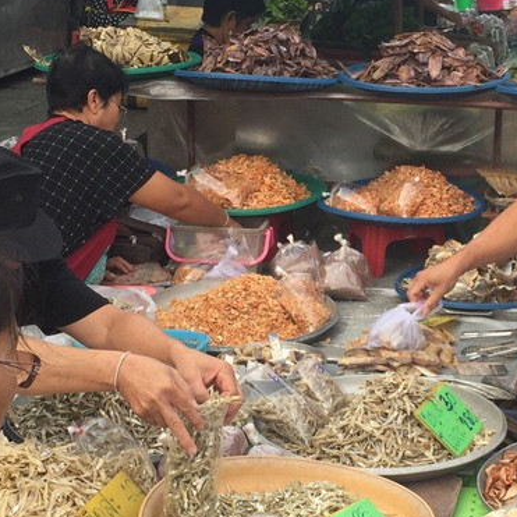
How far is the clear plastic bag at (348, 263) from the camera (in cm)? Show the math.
Opposite edges: (341, 235), (341, 299)
Actual size ≈ 26.0 cm
Apparent size = 299 − 235 = 64 px
Focal length ≈ 1180 px
Distance from the camera = focal length × actual size ÷ apparent size = 1180 × 26.0 ÷ 64 = 479.4 cm
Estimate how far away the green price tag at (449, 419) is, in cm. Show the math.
Opposite edges: (423, 402), (469, 449)
Actual size ≈ 17.6 cm
Apparent size = √((469 − 423)² + (449 − 402)²) = 66 px
Distance from the camera = focal length × actual size ÷ apparent size = 1180 × 17.6 ÷ 66 = 314.7 cm
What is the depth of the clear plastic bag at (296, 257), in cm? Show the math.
Opposite edges: (289, 235), (319, 286)
Actual size ≈ 24.3 cm
Apparent size = √((319 − 289)² + (286 − 235)²) = 59 px
Distance from the camera = focal length × actual size ÷ apparent size = 1180 × 24.3 ÷ 59 = 486.0 cm
